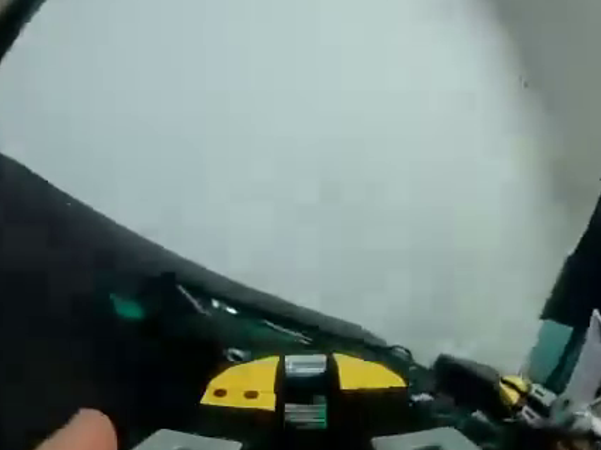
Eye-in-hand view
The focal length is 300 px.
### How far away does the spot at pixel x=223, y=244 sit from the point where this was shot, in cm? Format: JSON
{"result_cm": 62.7}

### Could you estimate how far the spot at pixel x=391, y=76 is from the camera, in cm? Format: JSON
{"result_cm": 73.3}

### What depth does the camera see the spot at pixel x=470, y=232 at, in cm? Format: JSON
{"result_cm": 111.8}

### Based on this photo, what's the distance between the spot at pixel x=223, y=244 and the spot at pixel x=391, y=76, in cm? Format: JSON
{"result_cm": 62.8}

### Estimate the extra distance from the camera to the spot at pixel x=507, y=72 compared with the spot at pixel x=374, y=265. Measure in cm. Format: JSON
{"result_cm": 20.7}

